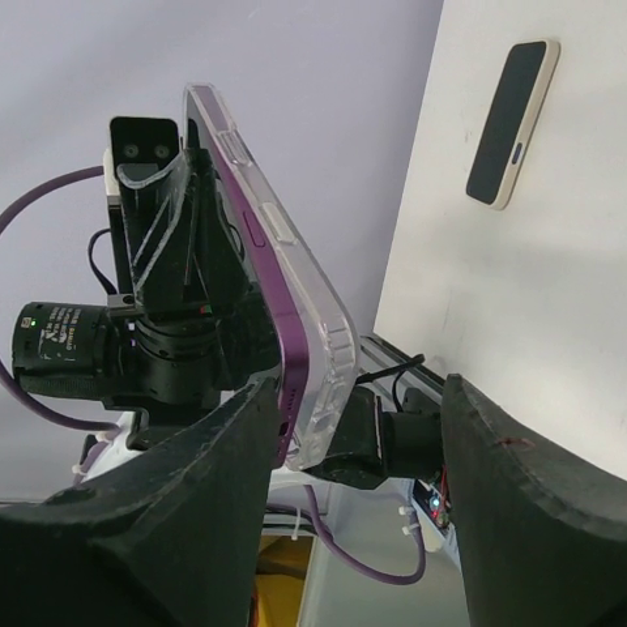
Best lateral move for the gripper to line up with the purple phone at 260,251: left.
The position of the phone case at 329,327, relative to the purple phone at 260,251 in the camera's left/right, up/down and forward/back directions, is 2 cm to the right, 2 cm down and 2 cm back.
